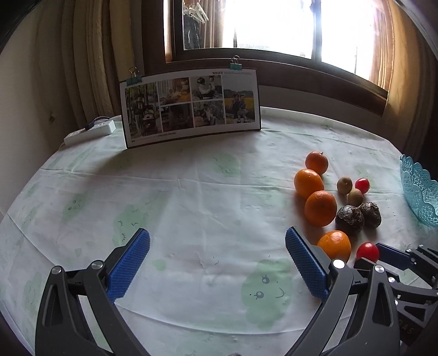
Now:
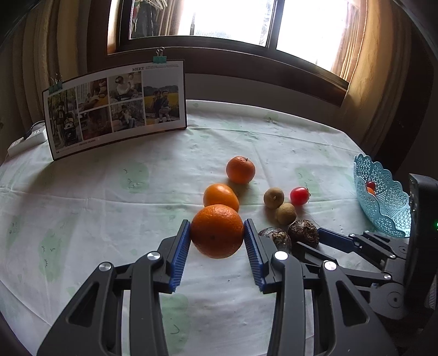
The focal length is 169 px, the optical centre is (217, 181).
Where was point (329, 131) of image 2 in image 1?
[375, 138]
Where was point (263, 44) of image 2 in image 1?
[308, 57]
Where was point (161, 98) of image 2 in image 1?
[239, 101]
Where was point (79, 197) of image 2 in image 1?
[168, 178]
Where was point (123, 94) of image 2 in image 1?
[204, 93]
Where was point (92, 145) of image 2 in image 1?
[172, 137]
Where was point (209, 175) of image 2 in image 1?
[290, 166]
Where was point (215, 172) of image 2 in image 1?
[295, 165]
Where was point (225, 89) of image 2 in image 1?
[280, 100]
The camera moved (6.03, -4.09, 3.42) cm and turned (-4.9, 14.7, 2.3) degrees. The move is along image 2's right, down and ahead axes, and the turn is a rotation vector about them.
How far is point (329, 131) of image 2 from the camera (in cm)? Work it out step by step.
In image 1: (375, 138)
Lens distortion: too large to triangulate
Depth by eye ≈ 45.7 cm
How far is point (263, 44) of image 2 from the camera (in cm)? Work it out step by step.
In image 1: (308, 57)
Lens distortion: too large to triangulate
Depth by eye ≈ 59.1 cm
